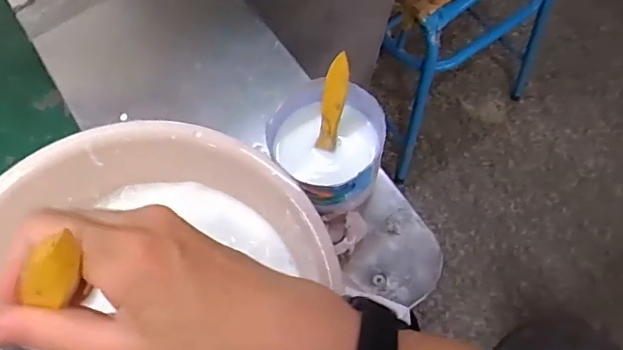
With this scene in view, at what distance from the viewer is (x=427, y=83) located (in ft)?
3.245

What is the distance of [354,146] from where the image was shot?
492 millimetres

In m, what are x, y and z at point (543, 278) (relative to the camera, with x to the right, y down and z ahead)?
(0.557, 0.248, 1.258)

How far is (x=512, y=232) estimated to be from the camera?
127.6cm

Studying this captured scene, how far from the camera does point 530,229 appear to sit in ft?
4.224

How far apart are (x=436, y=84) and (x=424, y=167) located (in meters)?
0.257

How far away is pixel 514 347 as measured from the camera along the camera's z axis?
1118 mm

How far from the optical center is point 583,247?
1.234 metres

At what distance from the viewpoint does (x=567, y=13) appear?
151.1 centimetres

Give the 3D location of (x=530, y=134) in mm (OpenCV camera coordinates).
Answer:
(581, -107, 1396)

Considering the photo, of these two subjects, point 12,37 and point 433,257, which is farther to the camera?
point 12,37

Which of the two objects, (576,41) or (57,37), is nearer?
(57,37)

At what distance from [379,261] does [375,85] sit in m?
0.966

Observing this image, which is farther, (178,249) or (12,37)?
(12,37)

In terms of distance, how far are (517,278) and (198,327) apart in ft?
3.709

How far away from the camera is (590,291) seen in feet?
3.852

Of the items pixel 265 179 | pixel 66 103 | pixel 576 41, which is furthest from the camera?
pixel 576 41

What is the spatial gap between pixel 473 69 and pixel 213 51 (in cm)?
97.9

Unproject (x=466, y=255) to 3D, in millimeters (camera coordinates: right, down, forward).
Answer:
(369, 191, 1250)

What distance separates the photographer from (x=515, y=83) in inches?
54.11

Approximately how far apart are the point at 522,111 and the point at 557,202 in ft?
0.929

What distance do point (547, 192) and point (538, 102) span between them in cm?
27.7

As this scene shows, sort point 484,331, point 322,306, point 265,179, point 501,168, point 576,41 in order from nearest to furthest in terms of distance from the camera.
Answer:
1. point 322,306
2. point 265,179
3. point 484,331
4. point 501,168
5. point 576,41
